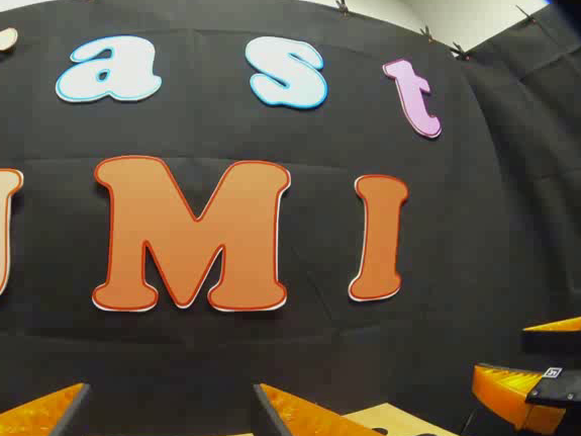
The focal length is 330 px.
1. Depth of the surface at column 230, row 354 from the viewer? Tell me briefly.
The surface at column 230, row 354 lies at roughly 593 millimeters from the camera.
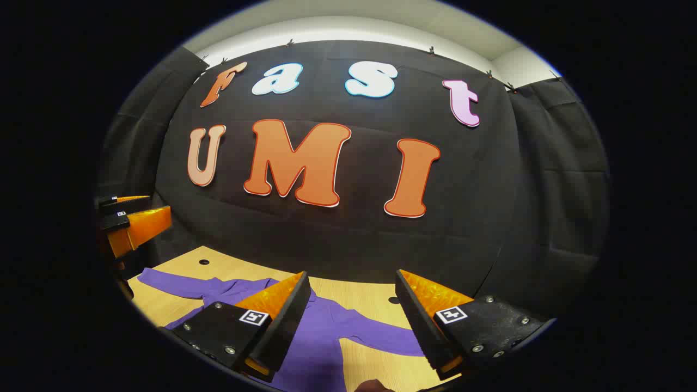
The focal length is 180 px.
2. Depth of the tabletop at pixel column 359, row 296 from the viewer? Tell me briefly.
The tabletop at pixel column 359, row 296 lies at roughly 554 millimeters from the camera.
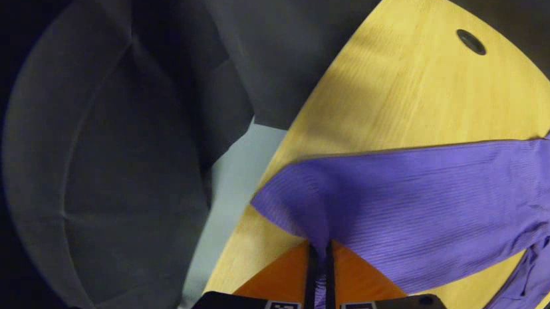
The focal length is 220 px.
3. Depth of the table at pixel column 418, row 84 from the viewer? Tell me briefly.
The table at pixel column 418, row 84 lies at roughly 155 millimeters from the camera.
